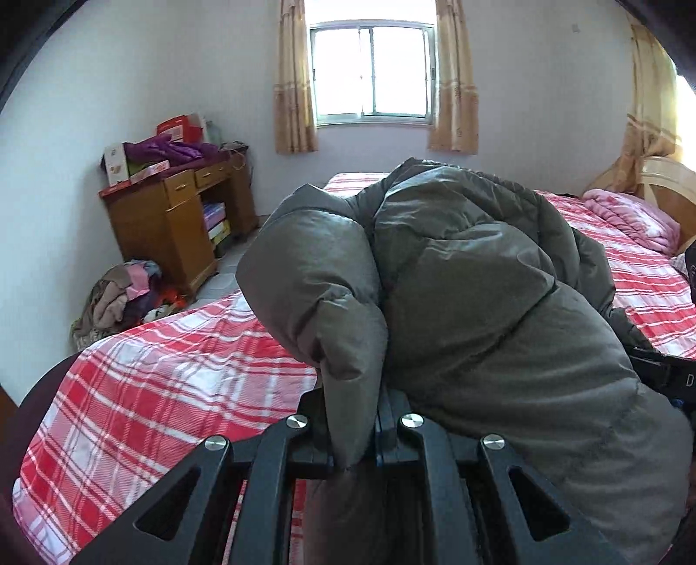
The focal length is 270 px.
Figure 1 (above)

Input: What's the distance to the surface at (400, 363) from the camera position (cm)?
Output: 11.2 centimetres
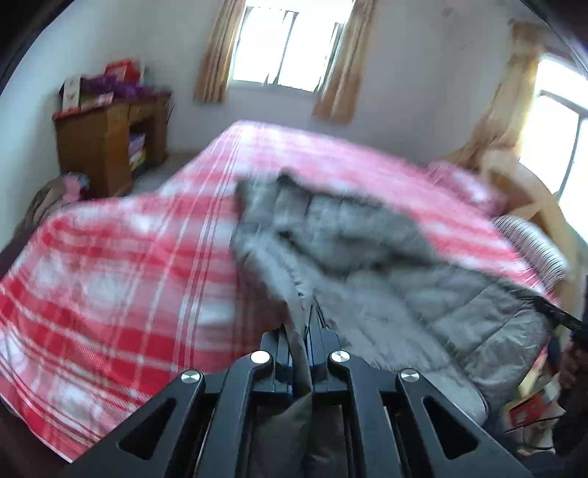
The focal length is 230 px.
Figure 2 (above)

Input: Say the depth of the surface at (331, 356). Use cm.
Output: 7.8 centimetres
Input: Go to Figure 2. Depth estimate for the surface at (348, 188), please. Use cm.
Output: 69.2 centimetres
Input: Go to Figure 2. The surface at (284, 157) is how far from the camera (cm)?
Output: 80.7 centimetres
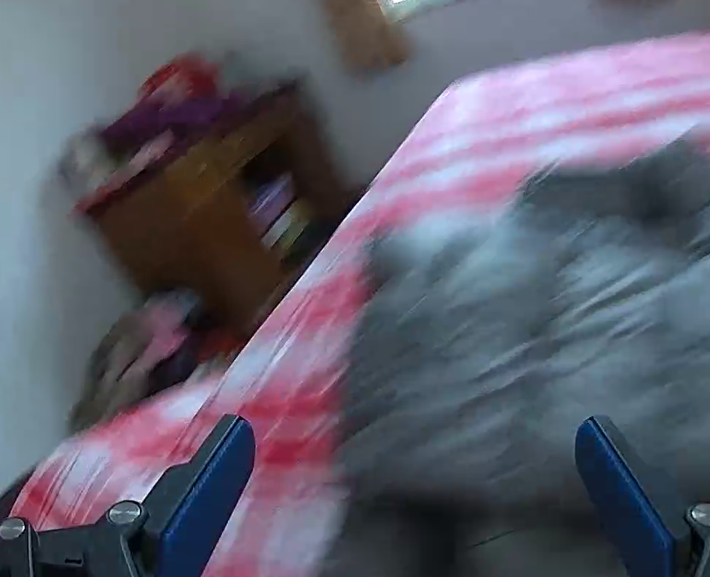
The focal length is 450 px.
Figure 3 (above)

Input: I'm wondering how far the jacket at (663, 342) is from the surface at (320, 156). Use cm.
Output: 214.2 centimetres
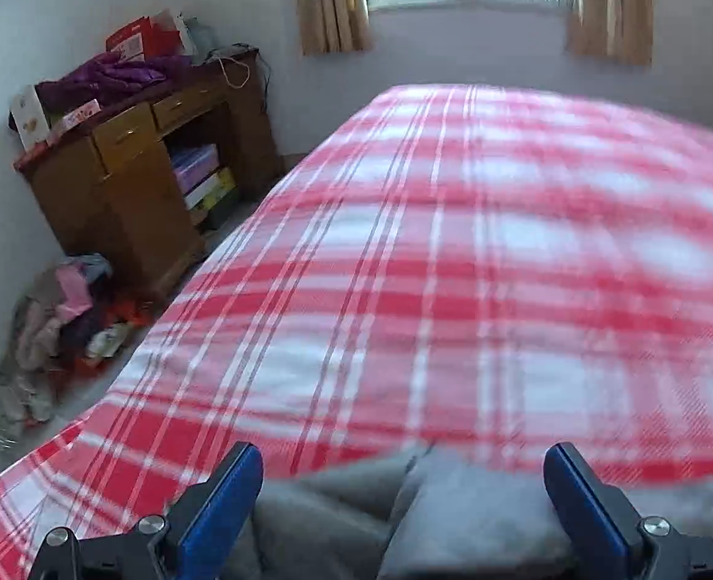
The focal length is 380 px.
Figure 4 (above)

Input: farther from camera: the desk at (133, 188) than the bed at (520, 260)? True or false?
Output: True
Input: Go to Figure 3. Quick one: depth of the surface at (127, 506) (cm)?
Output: 7.4 centimetres
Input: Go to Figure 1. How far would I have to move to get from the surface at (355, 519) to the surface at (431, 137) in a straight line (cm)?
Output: 228.4 centimetres
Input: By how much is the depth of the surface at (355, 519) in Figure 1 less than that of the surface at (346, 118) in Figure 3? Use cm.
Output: 214.7 centimetres
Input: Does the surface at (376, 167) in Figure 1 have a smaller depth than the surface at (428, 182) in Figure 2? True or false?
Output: False
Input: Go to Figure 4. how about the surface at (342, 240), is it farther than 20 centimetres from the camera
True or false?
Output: True
